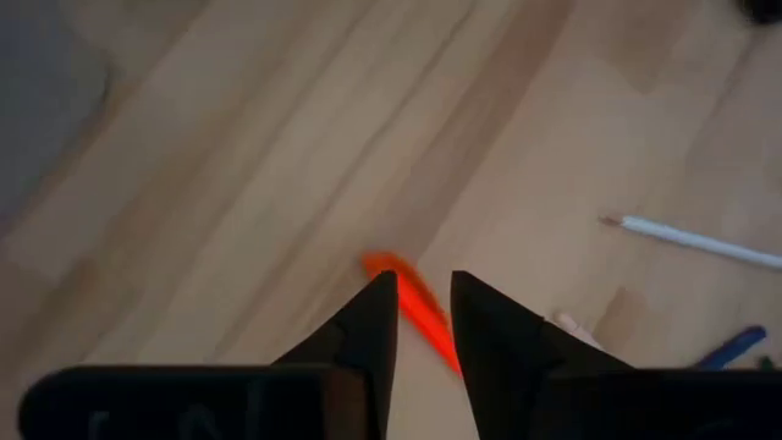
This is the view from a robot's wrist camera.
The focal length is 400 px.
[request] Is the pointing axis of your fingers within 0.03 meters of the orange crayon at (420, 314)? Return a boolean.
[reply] False
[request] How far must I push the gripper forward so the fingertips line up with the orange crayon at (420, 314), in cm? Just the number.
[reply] 6.3
